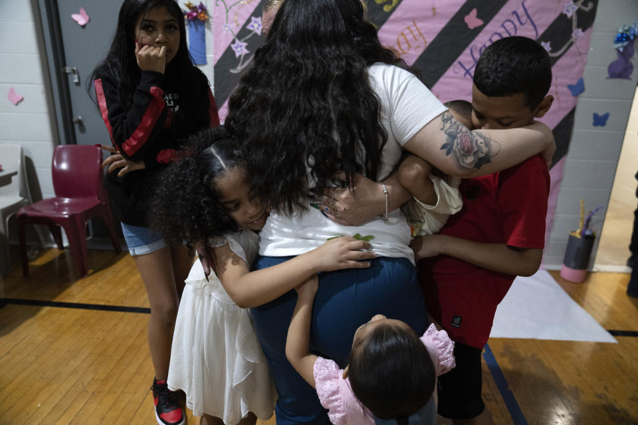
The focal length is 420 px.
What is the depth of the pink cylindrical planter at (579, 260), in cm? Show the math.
Endpoints: (584, 234), (573, 282)
Real size ≈ 37.8 cm
Size in the image = √((584 − 573)² + (282 − 234)²) = 49 px
Distance = focal length × real size / size in the image = 420 × 37.8 / 49 = 324.0 cm
